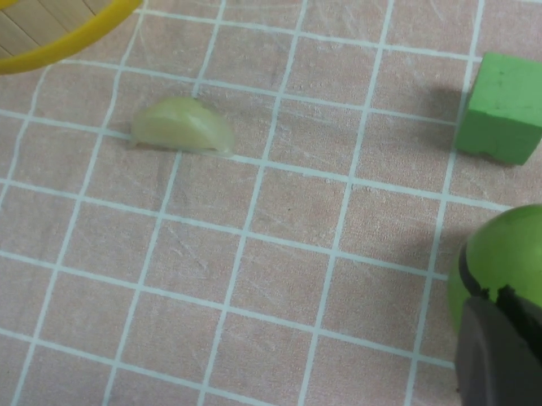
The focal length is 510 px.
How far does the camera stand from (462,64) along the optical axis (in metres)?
0.273

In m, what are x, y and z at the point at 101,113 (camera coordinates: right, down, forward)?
(-0.099, -0.052, 0.304)

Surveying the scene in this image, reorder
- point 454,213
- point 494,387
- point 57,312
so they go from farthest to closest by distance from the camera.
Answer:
point 57,312 > point 454,213 > point 494,387

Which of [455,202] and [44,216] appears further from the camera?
[44,216]

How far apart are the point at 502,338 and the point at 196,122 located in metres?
0.203

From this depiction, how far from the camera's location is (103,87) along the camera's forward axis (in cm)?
30.8

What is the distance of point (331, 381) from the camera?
0.801 ft

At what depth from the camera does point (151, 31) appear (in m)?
0.313

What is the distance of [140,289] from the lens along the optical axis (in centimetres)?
27.3

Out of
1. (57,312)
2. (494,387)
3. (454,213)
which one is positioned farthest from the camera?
(57,312)

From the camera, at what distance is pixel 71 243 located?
0.287m

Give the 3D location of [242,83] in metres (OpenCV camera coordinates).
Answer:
(-0.016, -0.068, 0.294)

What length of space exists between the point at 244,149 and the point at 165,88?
6.2cm

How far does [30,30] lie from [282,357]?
0.732 ft

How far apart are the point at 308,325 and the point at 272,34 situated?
0.544ft

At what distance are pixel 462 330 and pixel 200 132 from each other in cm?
19.4

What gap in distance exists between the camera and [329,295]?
0.254m

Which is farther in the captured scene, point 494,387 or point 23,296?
point 23,296

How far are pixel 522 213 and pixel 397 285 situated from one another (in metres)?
0.077

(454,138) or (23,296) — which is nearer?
(454,138)

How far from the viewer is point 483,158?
258 mm

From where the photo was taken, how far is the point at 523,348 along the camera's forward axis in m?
0.086

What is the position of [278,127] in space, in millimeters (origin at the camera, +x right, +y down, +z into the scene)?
(4, -42, 283)
